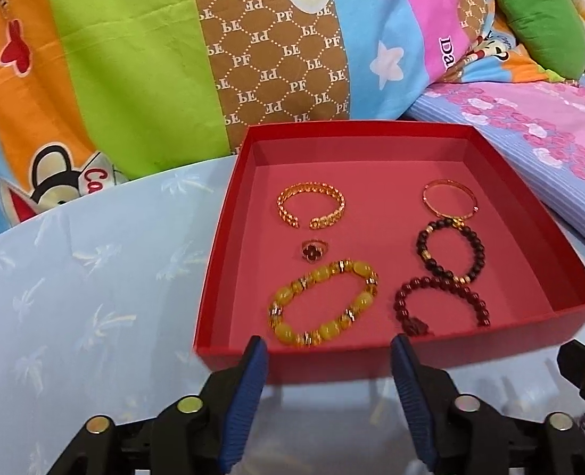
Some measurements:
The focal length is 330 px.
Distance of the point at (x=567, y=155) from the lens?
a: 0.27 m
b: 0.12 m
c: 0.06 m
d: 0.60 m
a
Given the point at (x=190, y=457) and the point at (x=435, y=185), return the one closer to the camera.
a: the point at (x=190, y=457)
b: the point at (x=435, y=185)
a
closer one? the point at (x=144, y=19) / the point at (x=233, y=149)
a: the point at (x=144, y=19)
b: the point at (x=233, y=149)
a
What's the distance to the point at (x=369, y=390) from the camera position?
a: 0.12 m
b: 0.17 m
b
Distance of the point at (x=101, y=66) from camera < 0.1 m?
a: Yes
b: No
b
